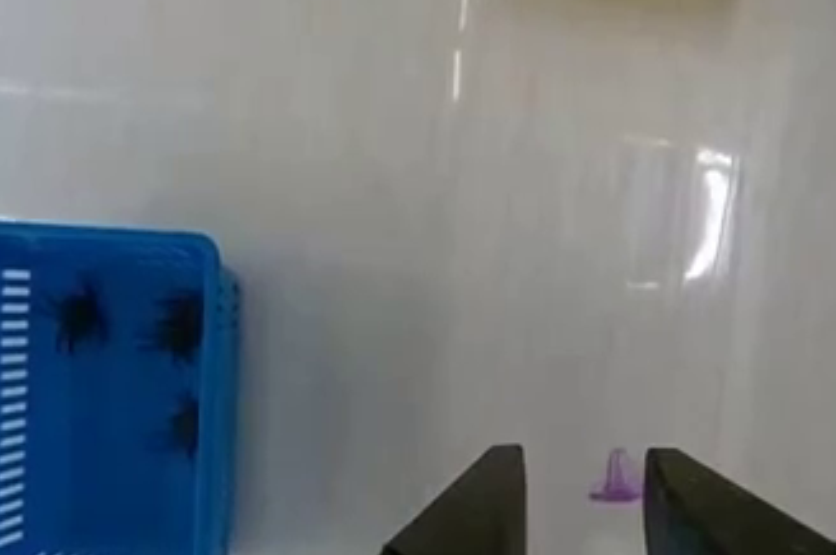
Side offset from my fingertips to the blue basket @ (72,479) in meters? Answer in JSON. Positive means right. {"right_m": -0.201}
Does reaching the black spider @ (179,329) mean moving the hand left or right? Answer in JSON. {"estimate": "left"}
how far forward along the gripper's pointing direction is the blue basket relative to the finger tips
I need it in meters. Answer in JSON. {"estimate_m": 0.215}
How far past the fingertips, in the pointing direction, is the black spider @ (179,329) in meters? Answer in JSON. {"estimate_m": 0.230}
